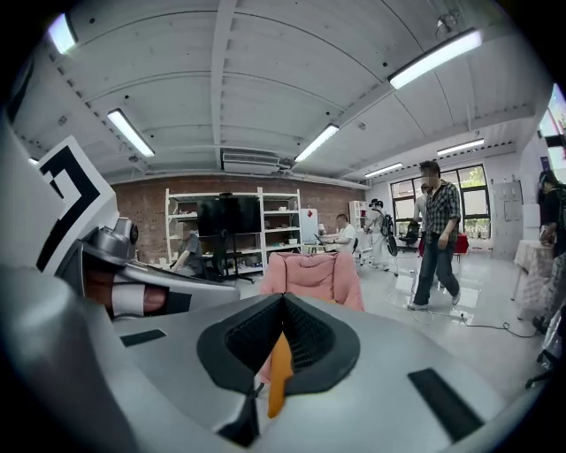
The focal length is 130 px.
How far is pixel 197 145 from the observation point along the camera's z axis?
1.97 metres

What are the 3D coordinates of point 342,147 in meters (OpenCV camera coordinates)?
(1.397, -1.920, 2.733)

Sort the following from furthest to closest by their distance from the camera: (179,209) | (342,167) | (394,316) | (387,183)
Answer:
(387,183) → (342,167) → (179,209) → (394,316)

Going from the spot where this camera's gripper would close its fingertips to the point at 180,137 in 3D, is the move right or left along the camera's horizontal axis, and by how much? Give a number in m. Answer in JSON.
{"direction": "left", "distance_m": 1.949}

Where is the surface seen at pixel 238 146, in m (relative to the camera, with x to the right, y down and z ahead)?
(-0.860, -1.567, 2.252)

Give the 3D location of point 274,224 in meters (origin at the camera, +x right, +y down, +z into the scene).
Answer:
(-0.243, -0.118, 3.653)

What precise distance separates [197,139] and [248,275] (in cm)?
307.6

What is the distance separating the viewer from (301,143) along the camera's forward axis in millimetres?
2646

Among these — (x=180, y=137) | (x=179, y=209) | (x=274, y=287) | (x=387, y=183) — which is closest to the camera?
(x=274, y=287)

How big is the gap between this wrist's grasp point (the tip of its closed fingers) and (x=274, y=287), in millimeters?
841

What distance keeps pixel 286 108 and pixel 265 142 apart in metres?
0.97

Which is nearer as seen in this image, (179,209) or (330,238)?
(179,209)

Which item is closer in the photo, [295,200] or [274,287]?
[274,287]

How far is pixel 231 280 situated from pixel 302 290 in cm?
223.6

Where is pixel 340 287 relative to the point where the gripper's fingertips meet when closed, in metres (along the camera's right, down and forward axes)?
(0.374, 0.326, 0.672)

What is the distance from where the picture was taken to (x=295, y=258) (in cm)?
101.6

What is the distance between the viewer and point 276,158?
114.27 inches

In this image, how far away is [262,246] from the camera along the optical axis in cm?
291.4

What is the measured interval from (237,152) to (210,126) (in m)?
0.81

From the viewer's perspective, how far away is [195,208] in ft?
9.53

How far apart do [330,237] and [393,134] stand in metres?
3.07

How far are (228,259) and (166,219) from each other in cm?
162.9

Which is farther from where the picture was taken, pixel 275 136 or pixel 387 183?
pixel 387 183

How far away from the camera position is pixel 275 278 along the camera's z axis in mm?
913

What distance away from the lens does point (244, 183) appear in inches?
135.42

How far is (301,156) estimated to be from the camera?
2505 millimetres

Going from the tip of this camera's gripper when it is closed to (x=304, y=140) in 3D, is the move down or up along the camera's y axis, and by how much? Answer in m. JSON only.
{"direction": "up", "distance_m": 1.917}
